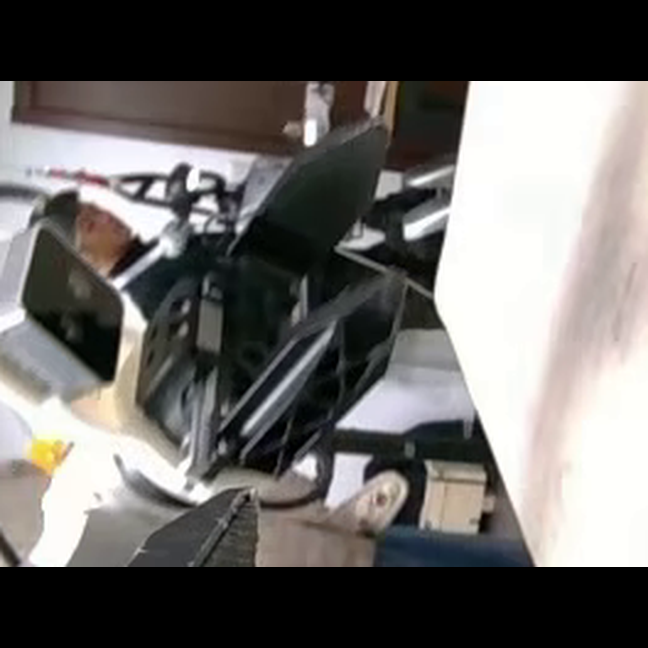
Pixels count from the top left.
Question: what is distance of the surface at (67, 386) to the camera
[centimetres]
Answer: The camera is 27.7 cm from the surface at (67, 386).

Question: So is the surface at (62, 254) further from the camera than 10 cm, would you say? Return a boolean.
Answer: true

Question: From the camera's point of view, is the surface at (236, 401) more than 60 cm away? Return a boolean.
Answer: false

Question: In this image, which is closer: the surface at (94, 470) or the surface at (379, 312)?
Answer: The surface at (379, 312) sits closer.

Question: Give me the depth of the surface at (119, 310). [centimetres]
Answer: 28.4 cm from the camera.

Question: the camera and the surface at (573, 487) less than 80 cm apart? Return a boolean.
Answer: true

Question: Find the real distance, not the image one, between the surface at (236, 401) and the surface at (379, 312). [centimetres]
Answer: 5.0 cm or so.

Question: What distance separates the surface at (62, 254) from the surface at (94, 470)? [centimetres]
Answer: The distance is about 8.3 cm.

